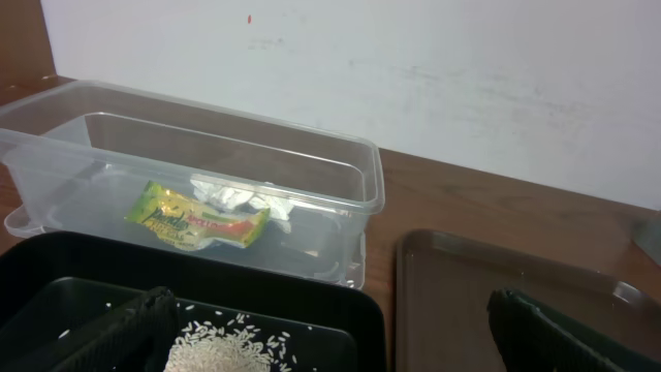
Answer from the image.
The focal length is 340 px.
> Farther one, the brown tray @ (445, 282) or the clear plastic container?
brown tray
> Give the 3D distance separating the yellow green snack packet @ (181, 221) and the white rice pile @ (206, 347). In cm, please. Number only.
10.2
